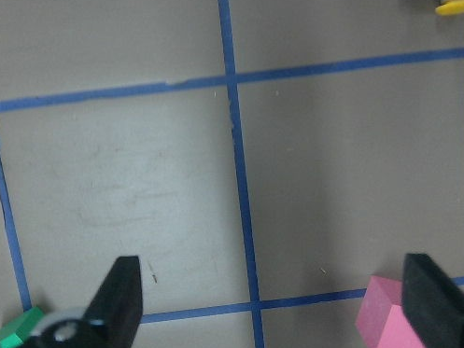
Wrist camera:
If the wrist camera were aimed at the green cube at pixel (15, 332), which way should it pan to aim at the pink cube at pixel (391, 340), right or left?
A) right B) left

A)

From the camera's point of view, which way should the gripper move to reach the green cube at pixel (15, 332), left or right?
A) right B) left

B)

